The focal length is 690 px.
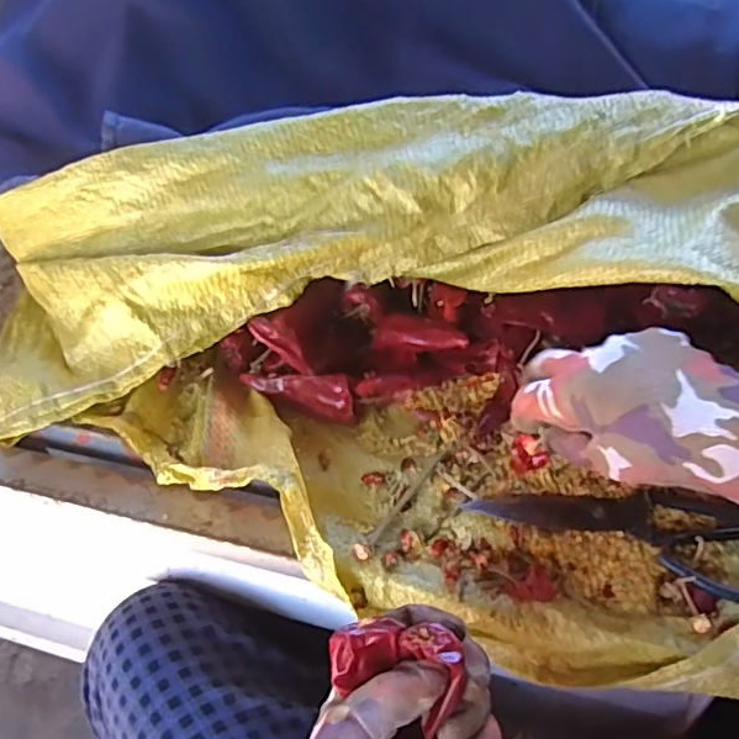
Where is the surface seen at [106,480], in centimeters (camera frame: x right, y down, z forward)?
(-19.3, 8.3, 49.0)

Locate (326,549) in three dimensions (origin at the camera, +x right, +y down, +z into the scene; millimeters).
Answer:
(-27, 113, 415)

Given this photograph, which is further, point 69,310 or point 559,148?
point 69,310

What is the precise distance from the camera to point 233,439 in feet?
1.49

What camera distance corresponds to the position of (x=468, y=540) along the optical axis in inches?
16.80

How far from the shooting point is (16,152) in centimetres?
59.5

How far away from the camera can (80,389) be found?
0.49 m

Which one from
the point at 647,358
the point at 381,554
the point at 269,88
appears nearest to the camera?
the point at 647,358

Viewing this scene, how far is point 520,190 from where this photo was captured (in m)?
0.46

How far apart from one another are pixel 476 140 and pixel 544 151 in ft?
0.14

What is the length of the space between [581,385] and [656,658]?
16.4 cm

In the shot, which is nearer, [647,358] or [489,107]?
[647,358]

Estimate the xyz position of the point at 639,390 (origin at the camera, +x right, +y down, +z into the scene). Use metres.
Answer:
(0.131, 0.012, 0.343)

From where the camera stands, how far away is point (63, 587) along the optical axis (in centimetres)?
75.4

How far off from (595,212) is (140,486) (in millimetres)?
356

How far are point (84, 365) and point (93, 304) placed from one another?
48mm

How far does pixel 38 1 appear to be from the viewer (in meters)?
0.57

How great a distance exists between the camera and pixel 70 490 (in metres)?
0.49

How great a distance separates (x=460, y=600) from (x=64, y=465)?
30.7 centimetres

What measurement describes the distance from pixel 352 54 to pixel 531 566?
0.41 meters

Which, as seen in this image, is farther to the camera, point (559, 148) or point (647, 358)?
point (559, 148)

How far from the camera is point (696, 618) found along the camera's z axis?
1.246 feet

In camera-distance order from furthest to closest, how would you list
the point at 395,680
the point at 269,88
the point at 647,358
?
the point at 269,88, the point at 647,358, the point at 395,680
